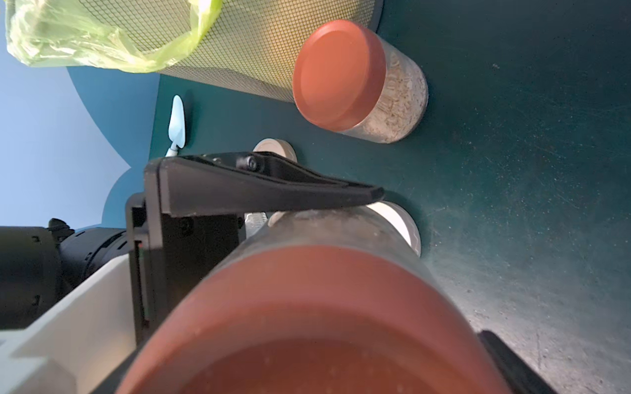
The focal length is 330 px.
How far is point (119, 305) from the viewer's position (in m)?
0.135

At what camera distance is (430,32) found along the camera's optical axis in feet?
1.049

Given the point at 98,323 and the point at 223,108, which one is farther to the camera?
the point at 223,108

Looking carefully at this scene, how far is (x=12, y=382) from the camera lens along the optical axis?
0.260ft

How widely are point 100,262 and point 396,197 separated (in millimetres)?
258

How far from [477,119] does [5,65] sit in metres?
0.769

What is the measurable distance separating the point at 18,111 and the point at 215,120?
1.248ft

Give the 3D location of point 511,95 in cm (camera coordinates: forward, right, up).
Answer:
(27.4, 16.2, 7.9)

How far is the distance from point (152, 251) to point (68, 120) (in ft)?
2.290

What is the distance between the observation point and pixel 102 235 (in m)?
0.196

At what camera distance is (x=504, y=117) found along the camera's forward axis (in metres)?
0.278

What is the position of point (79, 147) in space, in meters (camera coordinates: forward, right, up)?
(0.679, -0.491, 0.098)

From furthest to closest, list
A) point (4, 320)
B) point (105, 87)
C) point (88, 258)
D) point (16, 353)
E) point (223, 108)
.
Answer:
point (105, 87)
point (223, 108)
point (88, 258)
point (4, 320)
point (16, 353)

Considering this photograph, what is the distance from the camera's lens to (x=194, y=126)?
0.616 metres

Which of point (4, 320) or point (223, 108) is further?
point (223, 108)

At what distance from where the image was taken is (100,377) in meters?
0.122

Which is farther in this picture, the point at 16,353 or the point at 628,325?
the point at 628,325

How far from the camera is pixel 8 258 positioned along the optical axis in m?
0.160

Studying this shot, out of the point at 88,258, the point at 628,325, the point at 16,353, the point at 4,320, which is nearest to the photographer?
the point at 16,353

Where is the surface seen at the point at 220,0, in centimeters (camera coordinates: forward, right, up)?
(21.9, -6.6, 12.6)

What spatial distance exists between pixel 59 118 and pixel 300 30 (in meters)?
0.606

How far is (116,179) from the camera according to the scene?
0.741m

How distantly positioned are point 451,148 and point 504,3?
122 mm
